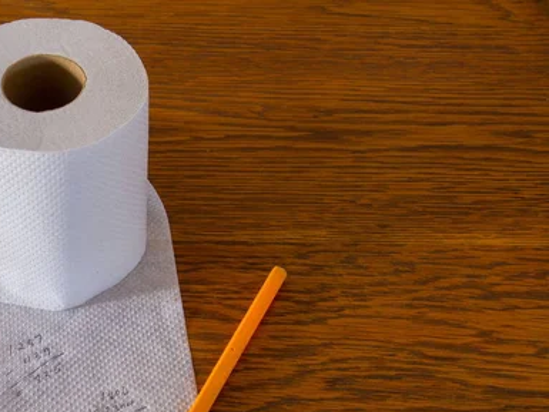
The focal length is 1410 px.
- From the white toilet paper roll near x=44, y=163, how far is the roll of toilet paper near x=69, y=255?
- 7 cm
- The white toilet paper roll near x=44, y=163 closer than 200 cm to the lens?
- Yes
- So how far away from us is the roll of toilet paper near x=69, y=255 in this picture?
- 68 cm
